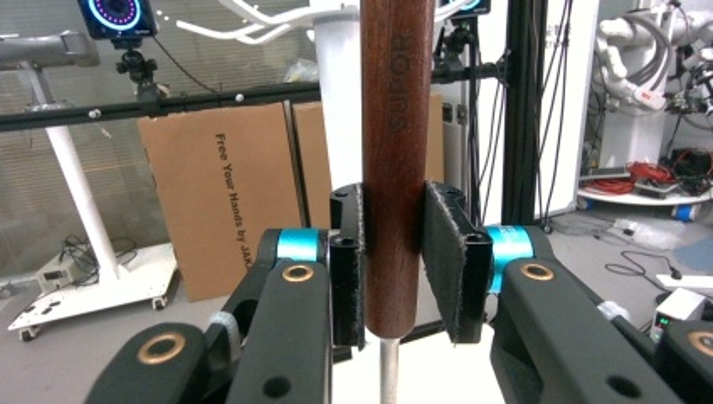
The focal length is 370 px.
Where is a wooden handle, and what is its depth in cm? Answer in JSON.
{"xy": [397, 21], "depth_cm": 8.8}
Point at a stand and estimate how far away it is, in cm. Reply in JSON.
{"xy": [137, 281], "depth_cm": 200.9}
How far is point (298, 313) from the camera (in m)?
0.06
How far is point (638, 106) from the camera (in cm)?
225.0
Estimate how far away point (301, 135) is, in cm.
178.6
